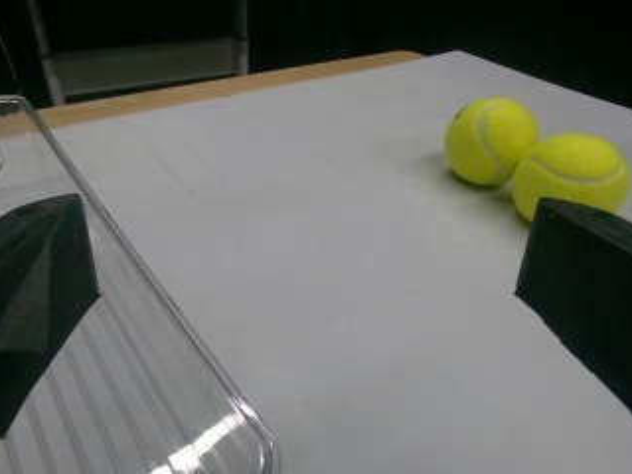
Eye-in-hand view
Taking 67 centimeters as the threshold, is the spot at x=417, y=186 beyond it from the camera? No
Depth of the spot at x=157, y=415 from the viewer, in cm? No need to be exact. About 17 centimeters
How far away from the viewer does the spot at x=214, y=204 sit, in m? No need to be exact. About 0.30 meters
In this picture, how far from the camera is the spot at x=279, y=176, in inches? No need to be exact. About 13 inches
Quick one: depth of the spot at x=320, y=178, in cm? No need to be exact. About 34 centimeters
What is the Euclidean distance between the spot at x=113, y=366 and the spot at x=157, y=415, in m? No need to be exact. About 0.03 meters
